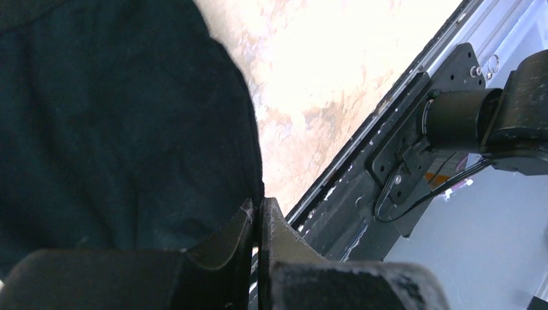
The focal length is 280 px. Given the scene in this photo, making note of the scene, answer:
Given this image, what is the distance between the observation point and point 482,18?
33.8cm

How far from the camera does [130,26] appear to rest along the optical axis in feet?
0.565

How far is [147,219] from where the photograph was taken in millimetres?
192

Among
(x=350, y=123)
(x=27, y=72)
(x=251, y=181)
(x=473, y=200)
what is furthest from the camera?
(x=473, y=200)

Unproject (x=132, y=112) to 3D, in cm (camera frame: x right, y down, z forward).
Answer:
(-9.7, -3.0, 18.3)

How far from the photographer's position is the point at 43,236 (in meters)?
0.165

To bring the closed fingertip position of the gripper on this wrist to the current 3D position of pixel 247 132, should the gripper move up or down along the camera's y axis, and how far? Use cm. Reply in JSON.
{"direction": "up", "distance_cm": 4.4}

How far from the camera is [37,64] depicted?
15.7 centimetres

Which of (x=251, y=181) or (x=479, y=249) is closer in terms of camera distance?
(x=251, y=181)

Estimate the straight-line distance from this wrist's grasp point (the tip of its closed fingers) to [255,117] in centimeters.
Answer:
9.1

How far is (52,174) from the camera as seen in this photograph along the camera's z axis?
6.43 inches

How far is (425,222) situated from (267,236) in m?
0.304

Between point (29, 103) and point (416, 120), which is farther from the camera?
point (416, 120)

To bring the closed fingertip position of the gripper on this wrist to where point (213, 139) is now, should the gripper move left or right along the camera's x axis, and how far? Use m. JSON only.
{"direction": "left", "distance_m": 0.040}

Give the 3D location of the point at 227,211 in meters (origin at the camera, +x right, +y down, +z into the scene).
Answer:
(-0.039, 0.041, 0.210)

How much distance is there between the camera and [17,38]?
0.151m

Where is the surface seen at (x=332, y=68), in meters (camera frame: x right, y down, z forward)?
(0.049, -0.080, 0.248)

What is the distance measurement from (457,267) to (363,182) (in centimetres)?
22.9

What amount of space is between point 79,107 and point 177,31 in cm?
7.8

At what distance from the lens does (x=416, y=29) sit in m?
0.292

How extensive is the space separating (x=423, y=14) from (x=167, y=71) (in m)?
0.271

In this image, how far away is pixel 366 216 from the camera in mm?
285

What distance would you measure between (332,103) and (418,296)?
0.235 metres

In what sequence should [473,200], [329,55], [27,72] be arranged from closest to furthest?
1. [27,72]
2. [329,55]
3. [473,200]

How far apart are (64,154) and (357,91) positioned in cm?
23.6

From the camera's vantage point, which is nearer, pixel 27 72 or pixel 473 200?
pixel 27 72

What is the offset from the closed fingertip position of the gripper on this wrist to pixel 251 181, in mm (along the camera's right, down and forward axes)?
(-13, -7, 69)
